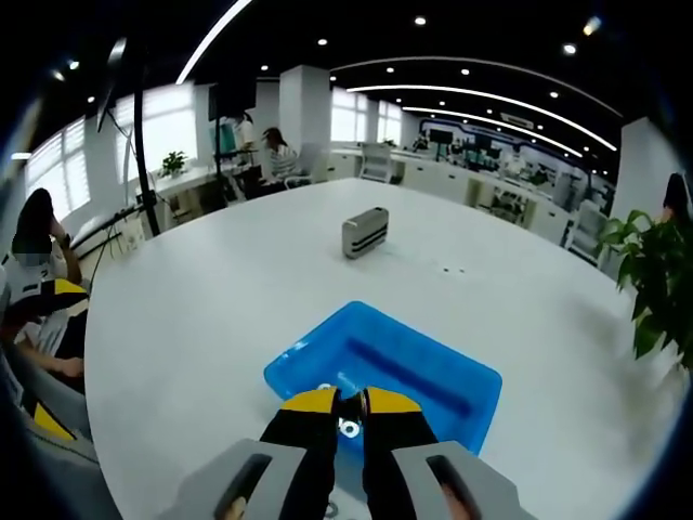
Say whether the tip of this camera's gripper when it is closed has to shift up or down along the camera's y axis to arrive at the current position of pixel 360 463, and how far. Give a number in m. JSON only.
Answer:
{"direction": "down", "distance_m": 0.092}

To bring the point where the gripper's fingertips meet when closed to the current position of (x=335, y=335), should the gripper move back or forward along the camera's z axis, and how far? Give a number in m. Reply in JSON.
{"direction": "forward", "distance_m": 0.094}

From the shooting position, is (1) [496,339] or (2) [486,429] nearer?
(2) [486,429]

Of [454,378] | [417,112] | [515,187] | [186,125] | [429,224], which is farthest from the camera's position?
[417,112]

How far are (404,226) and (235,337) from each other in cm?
45.5

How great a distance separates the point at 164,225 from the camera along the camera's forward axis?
55.60 inches

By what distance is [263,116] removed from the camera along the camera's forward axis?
11.450 feet

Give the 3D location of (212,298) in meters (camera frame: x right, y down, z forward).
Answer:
(-0.204, 0.033, 0.298)

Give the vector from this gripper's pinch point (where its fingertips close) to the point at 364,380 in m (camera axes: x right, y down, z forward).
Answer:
(0.010, 0.041, 0.084)

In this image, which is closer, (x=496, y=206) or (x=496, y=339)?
(x=496, y=339)

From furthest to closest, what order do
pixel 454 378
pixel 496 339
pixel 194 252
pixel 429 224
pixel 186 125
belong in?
pixel 186 125 → pixel 429 224 → pixel 194 252 → pixel 496 339 → pixel 454 378

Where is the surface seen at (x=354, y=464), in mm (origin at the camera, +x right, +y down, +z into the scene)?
(4, 153, 141)

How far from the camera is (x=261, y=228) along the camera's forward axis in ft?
1.681

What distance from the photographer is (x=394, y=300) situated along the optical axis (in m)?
0.318

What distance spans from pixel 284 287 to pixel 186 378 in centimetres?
19.1

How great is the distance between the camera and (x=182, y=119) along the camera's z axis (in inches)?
96.59

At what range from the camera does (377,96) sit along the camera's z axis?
16.417 ft

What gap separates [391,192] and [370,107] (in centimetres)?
615.1

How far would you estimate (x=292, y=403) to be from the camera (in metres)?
0.079

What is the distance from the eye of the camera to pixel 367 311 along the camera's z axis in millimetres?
223

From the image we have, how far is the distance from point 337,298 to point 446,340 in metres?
0.157

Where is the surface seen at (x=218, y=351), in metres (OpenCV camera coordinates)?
(-0.152, 0.087, 0.224)

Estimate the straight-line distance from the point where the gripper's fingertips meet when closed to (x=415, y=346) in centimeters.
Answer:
9.5

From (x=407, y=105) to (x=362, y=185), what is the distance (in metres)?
6.557

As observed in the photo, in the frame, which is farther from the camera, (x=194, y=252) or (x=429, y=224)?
(x=429, y=224)

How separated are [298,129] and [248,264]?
378.0 centimetres

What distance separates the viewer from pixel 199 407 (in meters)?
0.163
